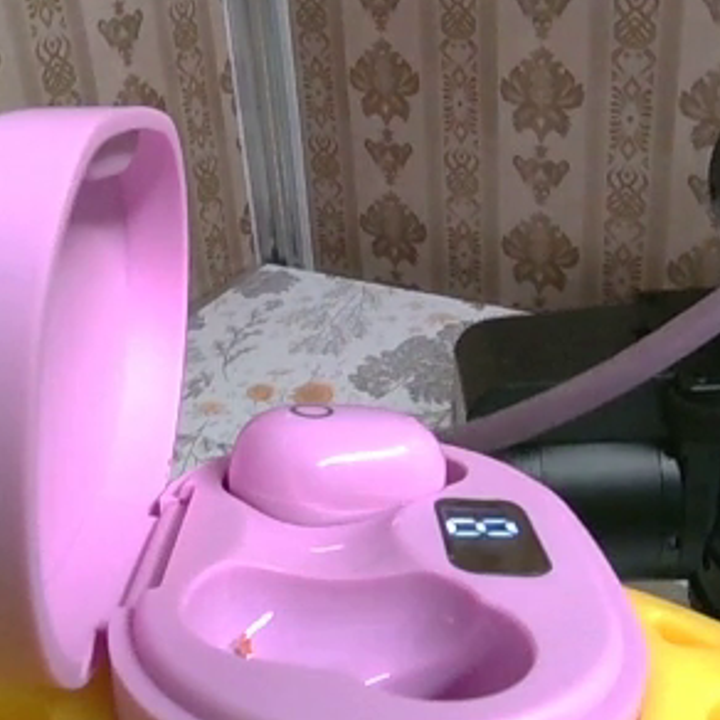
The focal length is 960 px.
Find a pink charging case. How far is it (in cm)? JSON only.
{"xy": [371, 644], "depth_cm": 7.2}
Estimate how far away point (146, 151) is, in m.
0.089
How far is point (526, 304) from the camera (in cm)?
84.3
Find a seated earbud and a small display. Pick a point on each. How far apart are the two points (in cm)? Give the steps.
Seated earbud: pixel (309, 464), depth ≈ 8.6 cm
Small display: pixel (489, 538), depth ≈ 8.0 cm
Offset across the image ≈ 1.6 cm
Depth offset = 8.6 − 8.0 = 0.6 cm
Total distance = √(offset across the image² + depth offset²) = √(1.6² + 0.6²) = 1.7 cm
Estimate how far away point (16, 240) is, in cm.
5.7
